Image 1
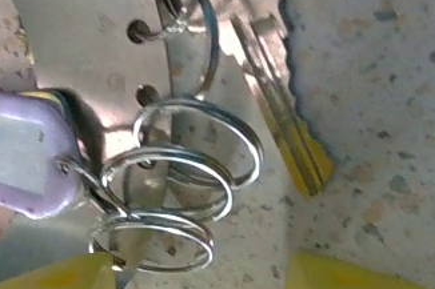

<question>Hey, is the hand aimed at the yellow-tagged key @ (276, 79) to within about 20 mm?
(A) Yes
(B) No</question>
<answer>B</answer>
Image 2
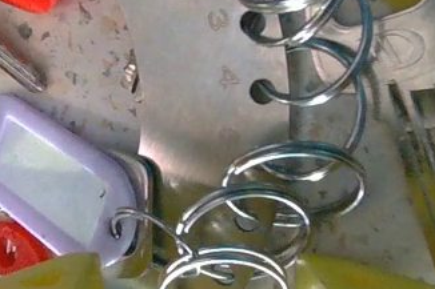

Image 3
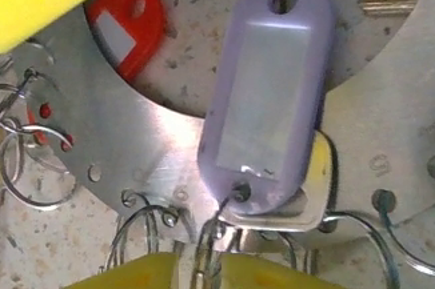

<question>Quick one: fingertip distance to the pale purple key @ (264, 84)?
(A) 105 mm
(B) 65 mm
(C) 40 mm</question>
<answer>C</answer>
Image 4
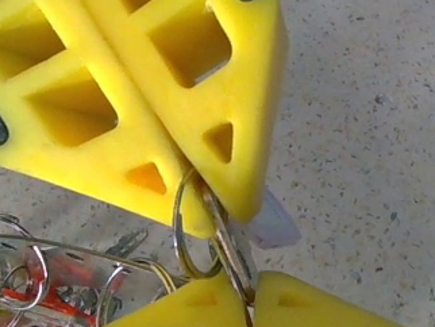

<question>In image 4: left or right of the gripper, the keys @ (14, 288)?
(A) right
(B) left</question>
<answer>B</answer>
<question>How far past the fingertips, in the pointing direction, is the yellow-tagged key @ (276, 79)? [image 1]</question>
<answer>12 mm</answer>
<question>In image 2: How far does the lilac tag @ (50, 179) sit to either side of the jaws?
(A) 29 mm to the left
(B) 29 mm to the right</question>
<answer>A</answer>
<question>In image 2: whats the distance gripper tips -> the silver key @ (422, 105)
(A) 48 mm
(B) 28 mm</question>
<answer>A</answer>
